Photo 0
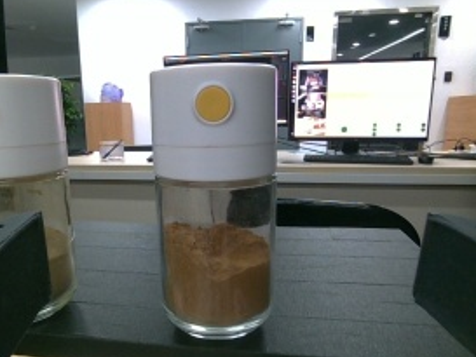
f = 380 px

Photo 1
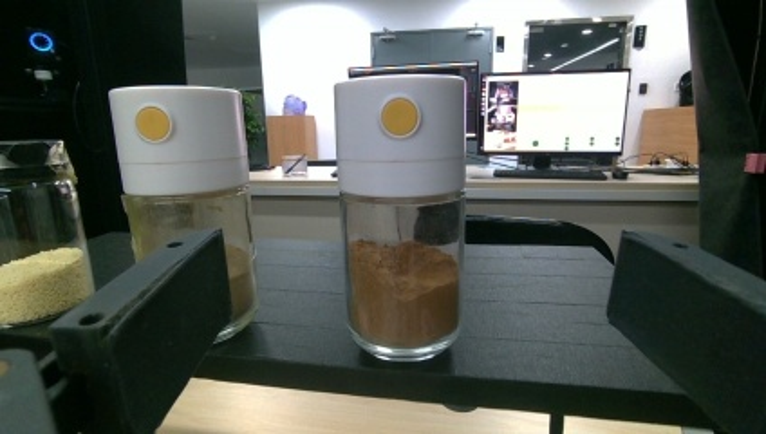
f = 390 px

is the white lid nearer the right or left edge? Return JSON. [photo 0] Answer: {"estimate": "left"}
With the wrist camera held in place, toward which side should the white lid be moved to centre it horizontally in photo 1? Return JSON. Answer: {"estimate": "right"}
